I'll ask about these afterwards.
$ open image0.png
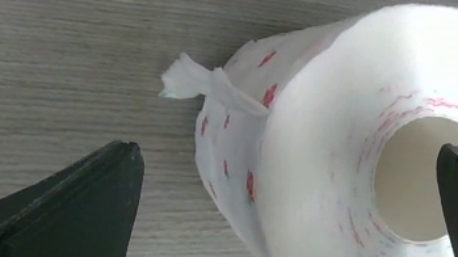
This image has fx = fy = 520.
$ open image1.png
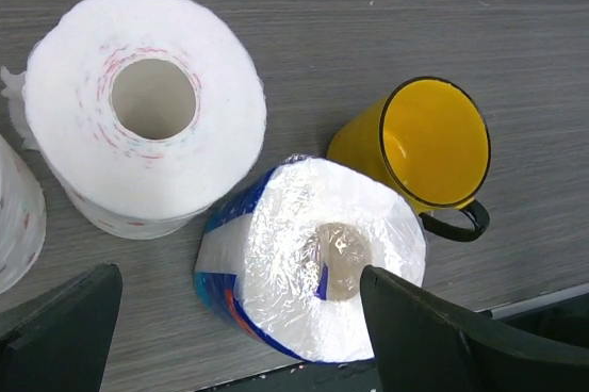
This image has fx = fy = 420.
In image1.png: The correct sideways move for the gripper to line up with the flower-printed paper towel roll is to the left.
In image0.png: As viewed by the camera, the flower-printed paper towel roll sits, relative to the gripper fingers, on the right.
